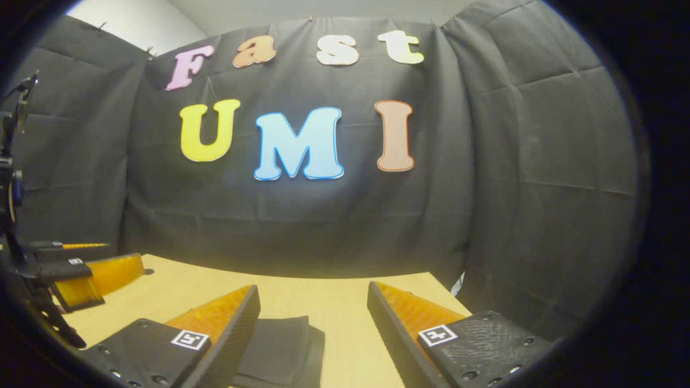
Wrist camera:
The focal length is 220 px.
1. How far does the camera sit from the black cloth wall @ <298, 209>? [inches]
31.4 inches
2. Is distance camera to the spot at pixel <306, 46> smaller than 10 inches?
No
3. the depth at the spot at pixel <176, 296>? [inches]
16.5 inches
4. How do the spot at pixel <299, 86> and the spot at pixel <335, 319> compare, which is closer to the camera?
The spot at pixel <335, 319>
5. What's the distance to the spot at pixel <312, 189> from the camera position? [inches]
31.4 inches
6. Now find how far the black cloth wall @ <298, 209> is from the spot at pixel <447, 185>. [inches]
23.4 inches
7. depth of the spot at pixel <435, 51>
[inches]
30.9 inches
